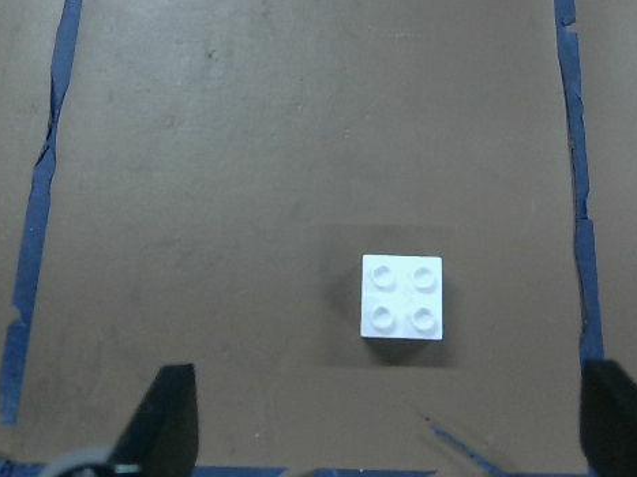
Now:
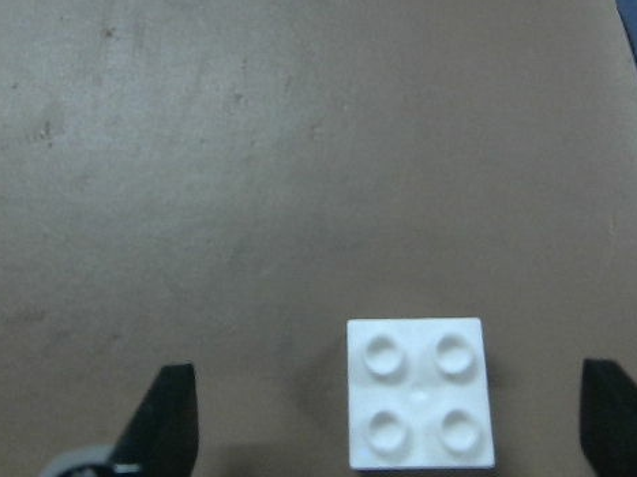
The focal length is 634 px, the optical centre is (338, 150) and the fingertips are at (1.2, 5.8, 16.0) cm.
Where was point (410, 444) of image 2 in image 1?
[395, 325]
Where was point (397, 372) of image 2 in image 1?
[391, 286]
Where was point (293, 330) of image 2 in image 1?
[329, 258]
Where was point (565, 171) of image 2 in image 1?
[507, 166]
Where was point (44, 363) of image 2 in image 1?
[177, 270]
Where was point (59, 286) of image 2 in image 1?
[184, 224]
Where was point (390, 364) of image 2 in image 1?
[387, 281]
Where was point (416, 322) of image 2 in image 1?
[403, 258]
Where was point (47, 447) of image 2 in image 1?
[181, 319]
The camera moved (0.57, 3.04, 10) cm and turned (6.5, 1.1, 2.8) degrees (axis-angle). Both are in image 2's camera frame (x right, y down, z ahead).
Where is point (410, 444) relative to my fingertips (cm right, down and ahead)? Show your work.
Same point in image 1: (395, 325)
Lens distortion: small
Without the rotation = (395, 325) rotated by (-6.5, -1.1, -2.8) degrees = (395, 402)
Parallax in y = 402 − 444 = -42 px
Pixels from centre = 402 − 150 = 252 px
Depth = (focal length × move down − pixels from centre × move ahead) ÷ parallax = (634 × 3.04 − 252 × 10) ÷ (-42) = (1927.36 − 2520) ÷ (-42) = -592.64 ÷ (-42) = 14.1 cm
Right of the camera = (x − centre x) × depth ÷ focal length = (410 − 338) × 14.1 ÷ 634 = 1.6 cm
Down from the camera = (y − centre y) × depth ÷ focal length = (444 − 150) × 14.1 ÷ 634 = 6.5 cm
From the fingertips = (right, down, depth) − fingertips = (1.6, 6.5, 14.1) − (1.2, 5.8, 16.0) = (0.4, 0.7, -1.9) cm
Would closing now pinch that exact spot? yes
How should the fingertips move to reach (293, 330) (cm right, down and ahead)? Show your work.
Same point in image 1: (329, 258)
Lens distortion: small
Without the rotation = (329, 258) rotated by (-6.5, -1.1, -2.8) degrees = (324, 334)
Parallax in x = 324 − 293 = 31 px
Pixels from centre = 324 − 338 = -14 px
Depth = (focal length × move right − pixels from centre × move ahead) ÷ parallax = (634 × 0.57 − (-14) × 10) ÷ 31 = (361.38 − (-140)) ÷ 31 = 501.38 ÷ 31 = 16.2 cm
Right of the camera = (x − centre x) × depth ÷ focal length = (293 − 338) × 16.2 ÷ 634 = -1.1 cm
Down from the camera = (y − centre y) × depth ÷ focal length = (330 − 150) × 16.2 ÷ 634 = 4.6 cm
From the fingertips = (right, down, depth) − fingertips = (-1.1, 4.6, 16.2) − (1.2, 5.8, 16.0) = (-2.3, -1.2, 0.2) cm
Would closing now pinch that exact spot? maybe
